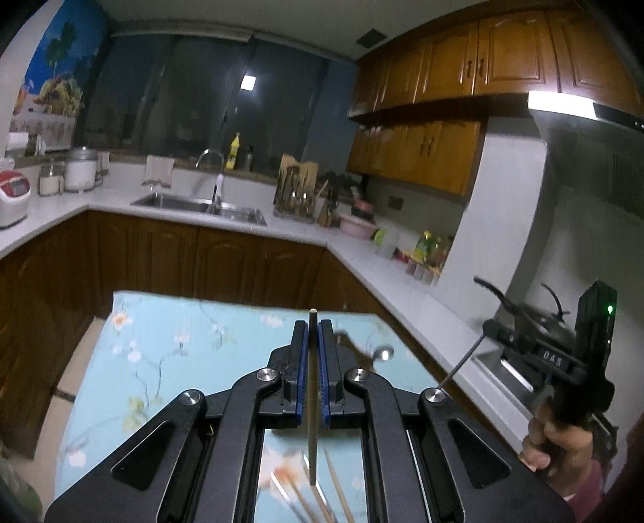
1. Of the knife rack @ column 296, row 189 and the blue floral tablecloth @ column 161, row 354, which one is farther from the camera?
Comparing how far the blue floral tablecloth @ column 161, row 354 and the knife rack @ column 296, row 189 are from the camera, the farther is the knife rack.
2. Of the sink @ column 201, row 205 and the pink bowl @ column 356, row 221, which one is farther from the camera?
Comparing how far the pink bowl @ column 356, row 221 and the sink @ column 201, row 205 are from the camera, the farther is the pink bowl.
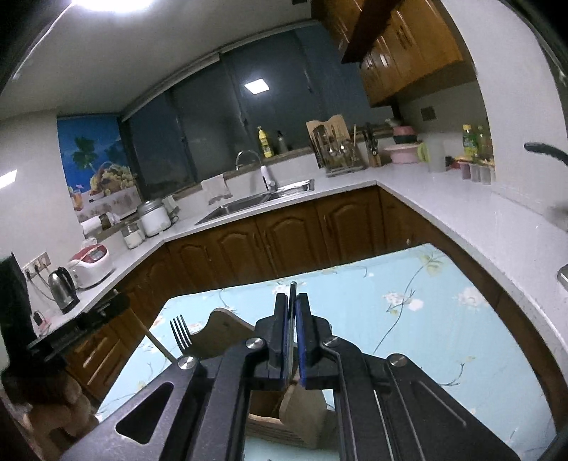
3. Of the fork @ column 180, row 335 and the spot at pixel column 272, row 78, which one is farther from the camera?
Comparing how far the spot at pixel column 272, row 78 and the fork @ column 180, row 335 are from the camera, the farther is the spot at pixel column 272, row 78.
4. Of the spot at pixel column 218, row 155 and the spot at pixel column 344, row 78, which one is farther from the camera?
Comparing how far the spot at pixel column 344, row 78 and the spot at pixel column 218, row 155 are from the camera, the farther is the spot at pixel column 218, row 155.
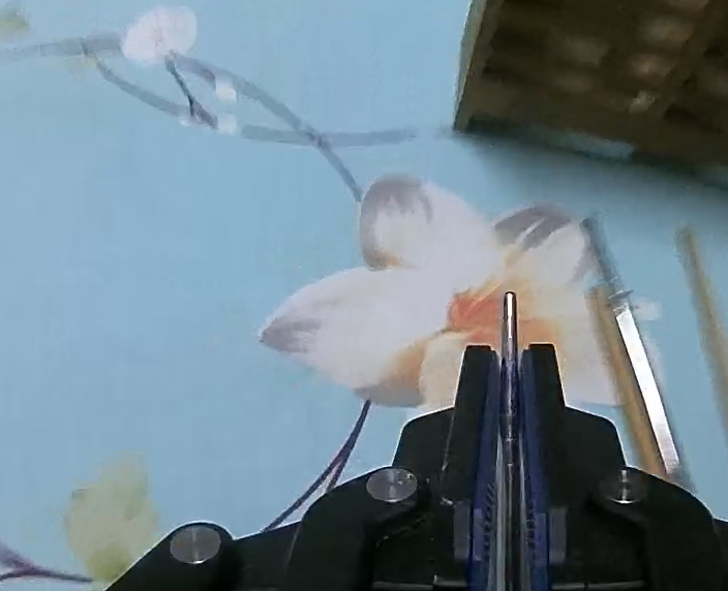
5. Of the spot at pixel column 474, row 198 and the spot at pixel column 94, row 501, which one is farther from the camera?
Comparing how far the spot at pixel column 94, row 501 and the spot at pixel column 474, row 198 are from the camera, the farther is the spot at pixel column 474, row 198.
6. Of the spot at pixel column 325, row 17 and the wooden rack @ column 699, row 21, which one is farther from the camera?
Comparing how far the wooden rack @ column 699, row 21 and the spot at pixel column 325, row 17 are from the camera, the farther is the spot at pixel column 325, row 17.
